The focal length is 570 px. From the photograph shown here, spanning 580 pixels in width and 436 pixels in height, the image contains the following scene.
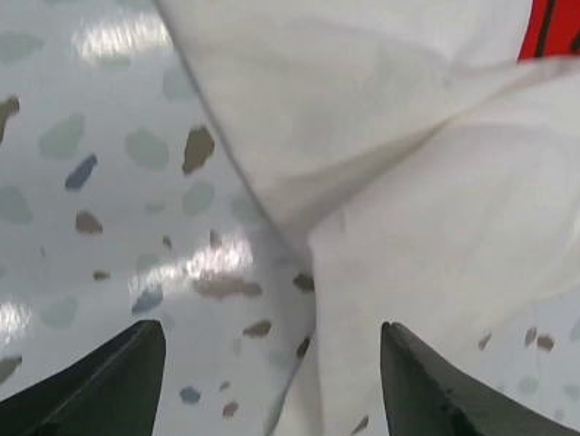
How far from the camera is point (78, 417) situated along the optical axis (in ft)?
0.293

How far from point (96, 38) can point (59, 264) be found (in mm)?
88

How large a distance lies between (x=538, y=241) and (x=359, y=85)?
11.0 centimetres

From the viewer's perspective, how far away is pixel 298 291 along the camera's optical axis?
0.262m

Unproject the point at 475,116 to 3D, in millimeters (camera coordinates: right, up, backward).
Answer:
(86, 47, -265)

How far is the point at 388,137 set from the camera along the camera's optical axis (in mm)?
263

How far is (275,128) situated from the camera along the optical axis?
0.245 meters

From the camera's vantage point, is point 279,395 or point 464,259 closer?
point 464,259

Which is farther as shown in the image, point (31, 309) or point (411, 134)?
point (411, 134)

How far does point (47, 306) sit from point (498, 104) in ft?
0.708

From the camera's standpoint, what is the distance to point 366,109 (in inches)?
10.12

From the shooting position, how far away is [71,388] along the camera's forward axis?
9.6cm

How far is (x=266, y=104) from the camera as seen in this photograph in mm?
242

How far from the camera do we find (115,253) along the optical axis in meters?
0.232

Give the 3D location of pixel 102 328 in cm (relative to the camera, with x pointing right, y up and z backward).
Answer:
(-7.7, -4.5, -23.5)

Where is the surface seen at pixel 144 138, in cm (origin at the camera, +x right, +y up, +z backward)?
(-5.7, 3.1, -22.9)

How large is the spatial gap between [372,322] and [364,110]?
9.4 cm

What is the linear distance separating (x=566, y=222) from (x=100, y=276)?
0.699 ft

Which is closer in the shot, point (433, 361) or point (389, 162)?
point (433, 361)

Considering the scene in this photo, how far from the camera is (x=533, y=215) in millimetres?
257

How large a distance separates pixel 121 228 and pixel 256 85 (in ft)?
0.263

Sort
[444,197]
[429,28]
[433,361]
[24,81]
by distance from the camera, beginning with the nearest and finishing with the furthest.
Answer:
[433,361]
[24,81]
[444,197]
[429,28]

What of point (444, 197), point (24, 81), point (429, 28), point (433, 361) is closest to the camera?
point (433, 361)
